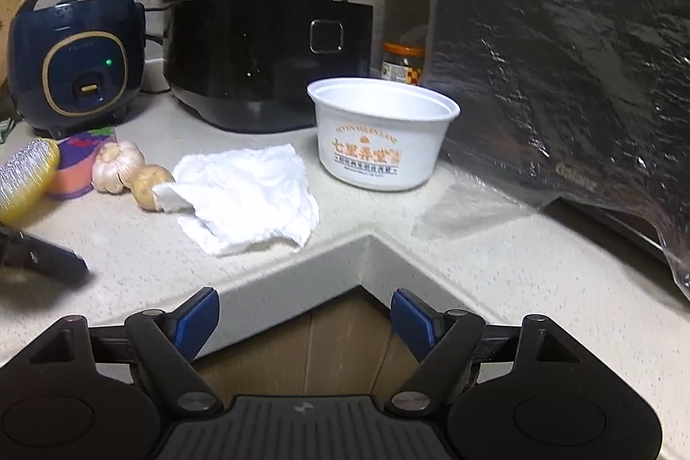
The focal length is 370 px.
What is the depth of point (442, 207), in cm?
30.7
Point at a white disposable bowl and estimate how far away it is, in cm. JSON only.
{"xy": [380, 139], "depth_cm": 29.0}
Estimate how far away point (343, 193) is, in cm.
32.5
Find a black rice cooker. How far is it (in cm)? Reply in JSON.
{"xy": [265, 58], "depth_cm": 38.6}
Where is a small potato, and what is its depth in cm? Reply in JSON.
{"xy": [150, 185], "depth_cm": 26.2}
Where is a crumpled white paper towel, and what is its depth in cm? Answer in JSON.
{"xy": [250, 197], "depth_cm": 26.7}
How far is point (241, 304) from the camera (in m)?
0.220
